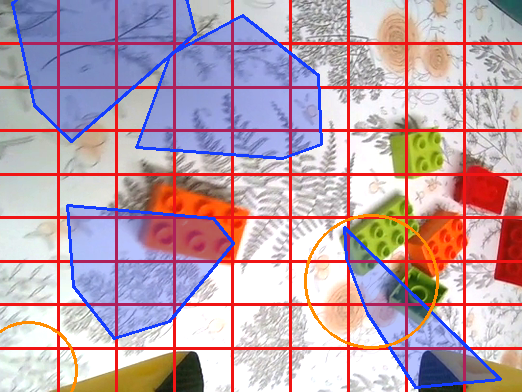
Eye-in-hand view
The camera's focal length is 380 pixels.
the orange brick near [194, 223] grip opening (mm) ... 32
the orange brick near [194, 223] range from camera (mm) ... 187
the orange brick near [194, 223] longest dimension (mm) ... 49
